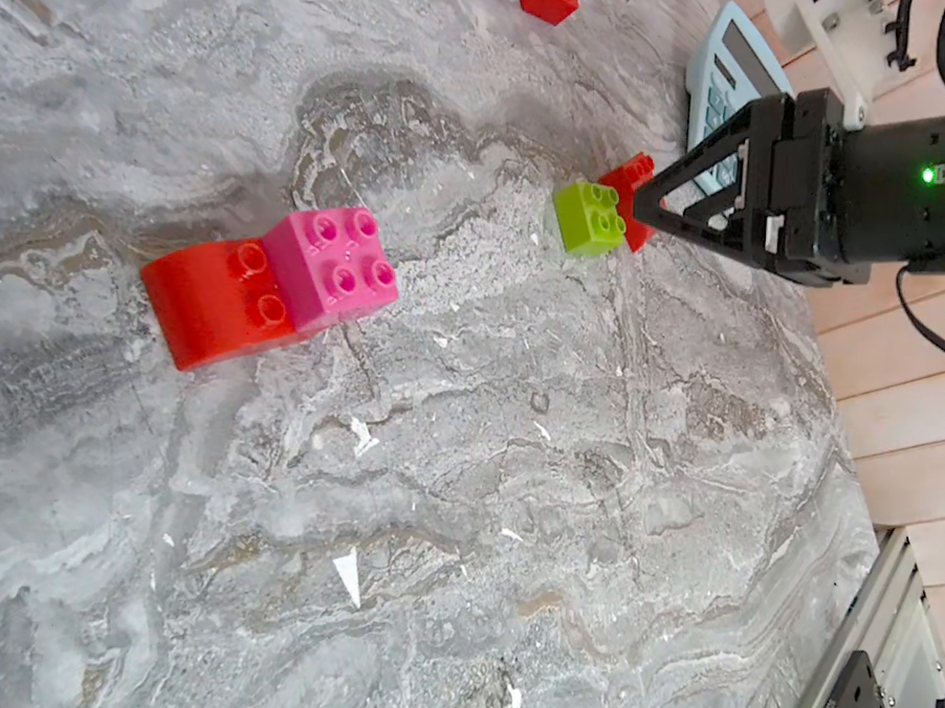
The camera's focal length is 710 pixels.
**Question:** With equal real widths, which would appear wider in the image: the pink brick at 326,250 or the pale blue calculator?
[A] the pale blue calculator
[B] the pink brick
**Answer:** B

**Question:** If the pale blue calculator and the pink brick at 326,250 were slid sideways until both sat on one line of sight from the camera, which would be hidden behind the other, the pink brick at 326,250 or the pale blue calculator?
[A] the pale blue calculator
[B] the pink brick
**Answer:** A

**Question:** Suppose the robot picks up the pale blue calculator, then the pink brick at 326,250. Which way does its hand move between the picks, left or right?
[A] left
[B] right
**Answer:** A

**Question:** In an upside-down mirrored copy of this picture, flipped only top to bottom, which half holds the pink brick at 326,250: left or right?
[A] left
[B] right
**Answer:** A

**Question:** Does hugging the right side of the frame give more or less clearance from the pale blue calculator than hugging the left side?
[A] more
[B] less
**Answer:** B

